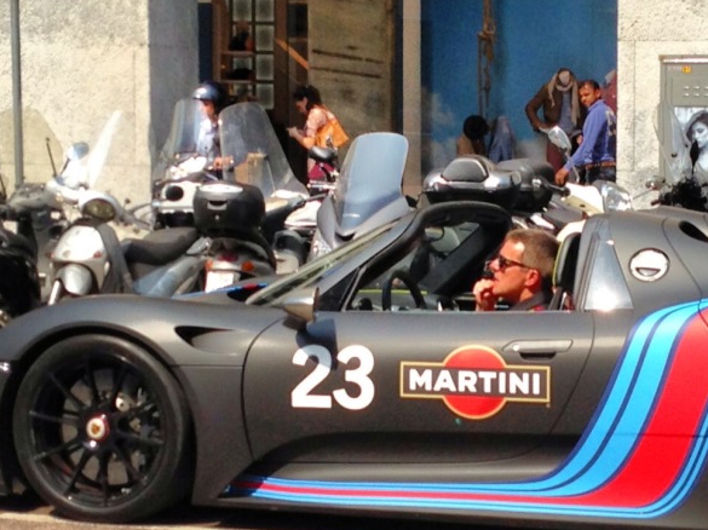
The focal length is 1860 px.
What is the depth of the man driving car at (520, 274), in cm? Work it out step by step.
Edge pixels: (473, 288), (550, 288)
True size ≈ 28.4 cm
Size in pixels = 550 − 473 = 77 px
Distance = focal length × true size ÷ size in pixels = 1860 × 28.4 ÷ 77 = 686.0 cm
